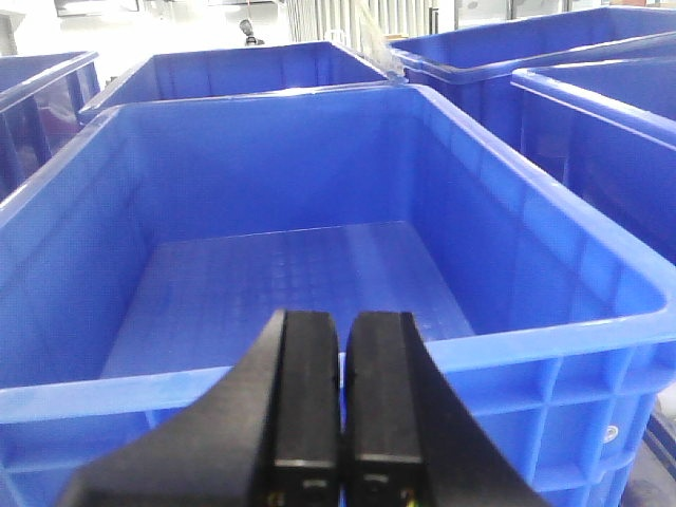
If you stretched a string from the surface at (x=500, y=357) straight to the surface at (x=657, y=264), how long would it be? 0.087 m
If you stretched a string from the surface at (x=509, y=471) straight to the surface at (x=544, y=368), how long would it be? 0.131 m
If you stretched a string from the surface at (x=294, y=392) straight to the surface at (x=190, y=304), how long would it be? 0.406 m
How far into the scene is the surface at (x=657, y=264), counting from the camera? 0.213 m
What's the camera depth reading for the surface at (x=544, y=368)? 0.190 m
